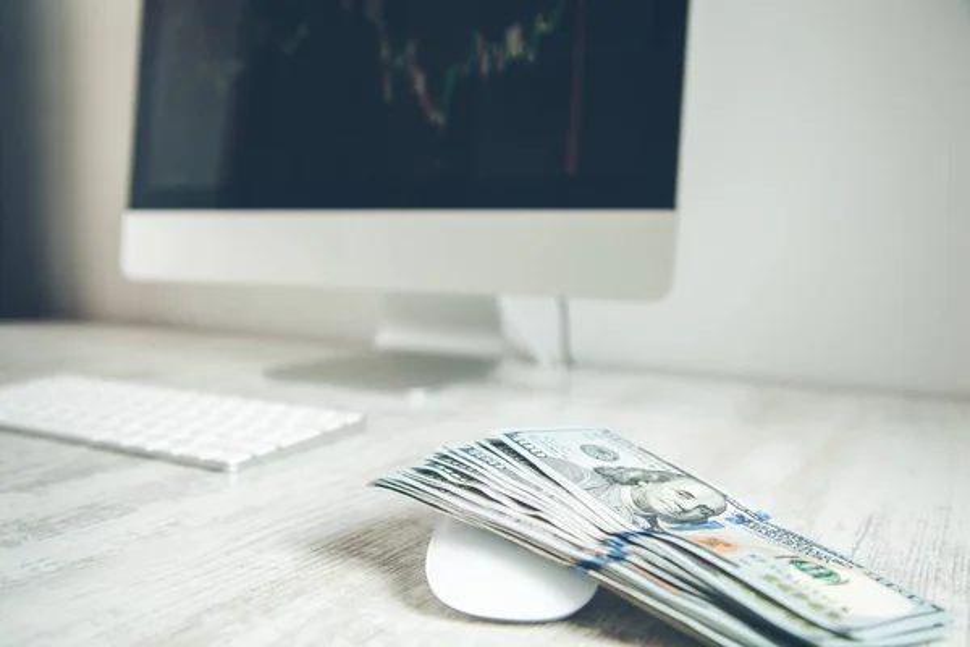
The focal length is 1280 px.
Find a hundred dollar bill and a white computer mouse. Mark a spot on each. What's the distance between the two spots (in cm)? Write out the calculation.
Hundred dollar bill: at (721, 532), depth ~ 45.6 cm
White computer mouse: at (500, 578), depth ~ 44.0 cm
Offset in the image plane ~ 8.0 cm
Depth offset = 45.6 - 44.0 = 1.6 cm
Distance = sqrt(offset in the image plane**2 + depth offset**2) = sqrt(8.0**2 + 1.6**2) = 8.2 cm
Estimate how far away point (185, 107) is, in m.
1.020
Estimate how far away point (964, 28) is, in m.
0.916
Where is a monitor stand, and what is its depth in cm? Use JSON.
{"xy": [447, 343], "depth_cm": 97.4}
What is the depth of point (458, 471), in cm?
48.8
